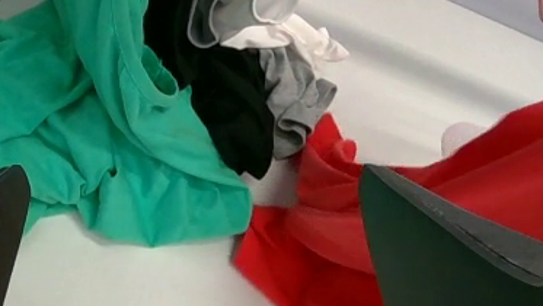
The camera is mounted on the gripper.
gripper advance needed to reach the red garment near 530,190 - 7cm.
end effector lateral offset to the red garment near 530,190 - 17cm to the right.
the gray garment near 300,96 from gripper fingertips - 41cm.
